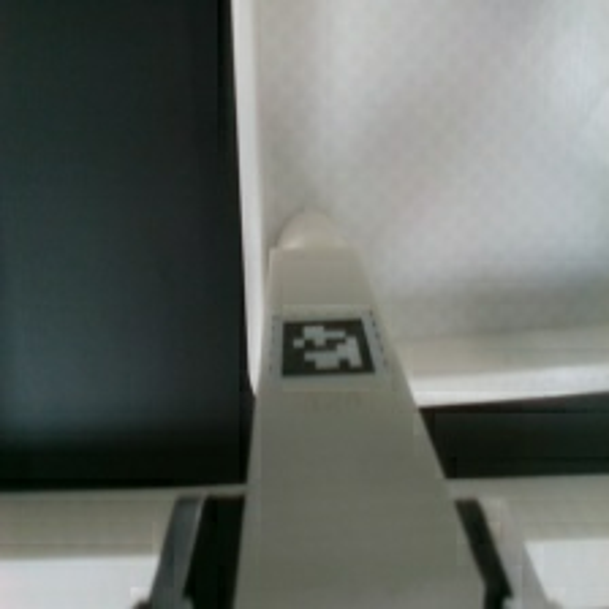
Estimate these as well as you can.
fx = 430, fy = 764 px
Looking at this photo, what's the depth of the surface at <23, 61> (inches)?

Around 7 in.

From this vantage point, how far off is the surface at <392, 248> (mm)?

I'd say 186 mm.

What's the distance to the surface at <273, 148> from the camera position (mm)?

Roughly 177 mm.

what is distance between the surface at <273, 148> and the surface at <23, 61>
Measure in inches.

Best guess: 4 in.

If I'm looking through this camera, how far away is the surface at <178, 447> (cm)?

The camera is 20 cm from the surface at <178, 447>.

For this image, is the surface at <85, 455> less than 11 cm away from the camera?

no

